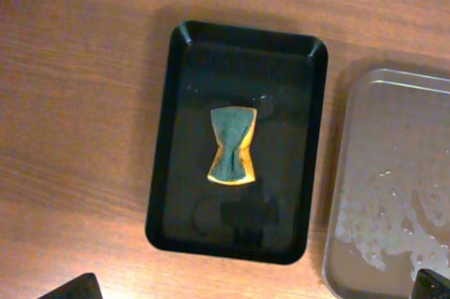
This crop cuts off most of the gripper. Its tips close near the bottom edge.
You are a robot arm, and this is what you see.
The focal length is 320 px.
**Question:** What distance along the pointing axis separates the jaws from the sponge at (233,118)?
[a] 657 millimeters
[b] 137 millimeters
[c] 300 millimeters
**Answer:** [c] 300 millimeters

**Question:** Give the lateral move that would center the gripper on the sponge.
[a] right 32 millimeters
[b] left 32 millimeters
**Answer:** [b] left 32 millimeters

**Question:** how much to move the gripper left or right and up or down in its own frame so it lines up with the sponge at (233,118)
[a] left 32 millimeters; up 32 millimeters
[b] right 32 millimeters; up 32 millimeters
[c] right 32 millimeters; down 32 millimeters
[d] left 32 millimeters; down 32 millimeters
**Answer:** [d] left 32 millimeters; down 32 millimeters

